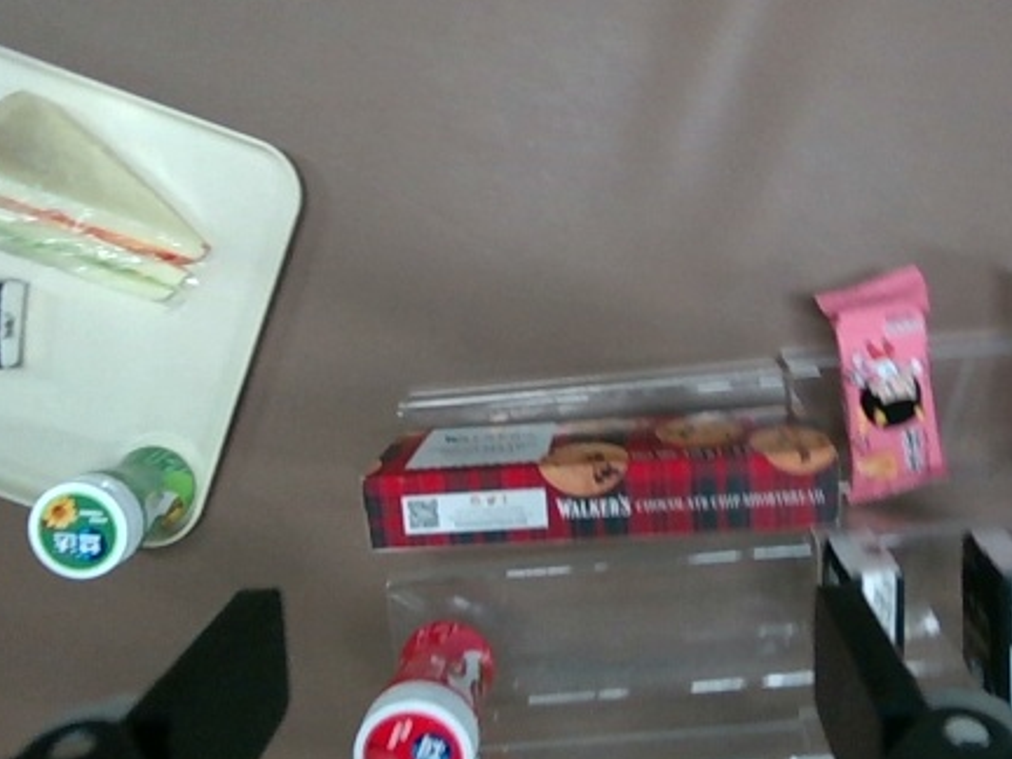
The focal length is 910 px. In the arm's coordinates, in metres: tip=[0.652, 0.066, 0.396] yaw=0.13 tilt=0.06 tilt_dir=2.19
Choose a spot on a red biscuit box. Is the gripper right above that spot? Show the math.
Red biscuit box: pixel (706, 472)
Spot straight below the gripper: (622, 322)
Gap right in the picture ≈ 0.043 m
Gap up in the picture ≈ -0.063 m
Picture right, in the arm's axes = (cos(yaw), sin(yaw)) = (cos(0.13), sin(0.13)) = (0.992, 0.130)
Picture up, in the arm's axes = (-sin(yaw), cos(yaw)) = (-0.130, 0.992)
Move = gap right * picture right + gap up * picture up = 0.043 * (0.992, 0.130) + (-0.063) * (-0.130, 0.992) = (0.051, -0.057) m
Goal = tip + move = (0.652, 0.066) + (0.051, -0.057) = (0.703, 0.009) m
Distance to move = sqrt(0.051^2 + (-0.057)^2) = 0.076 m
Lined up (within 0.02 m)? 0.076 >= 0.02, so no
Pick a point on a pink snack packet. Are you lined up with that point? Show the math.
Pink snack packet: pixel (877, 317)
Spot straight below the gripper: (622, 322)
Gap right in the picture ≈ 0.140 m
Gap up in the picture ≈ 0.008 m
Picture right, in the arm's axes = (cos(yaw), sin(yaw)) = (cos(0.13), sin(0.13)) = (0.992, 0.130)
Picture up, in the arm's axes = (-sin(yaw), cos(yaw)) = (-0.130, 0.992)
Move = gap right * picture right + gap up * picture up = 0.140 * (0.992, 0.130) + 0.008 * (-0.130, 0.992) = (0.138, 0.026) m
Goal = tip + move = (0.652, 0.066) + (0.138, 0.026) = (0.790, 0.092) m
Distance to move = sqrt(0.138^2 + 0.026^2) = 0.140 m
Lined up (within 0.02 m)? 0.140 >= 0.02, so no
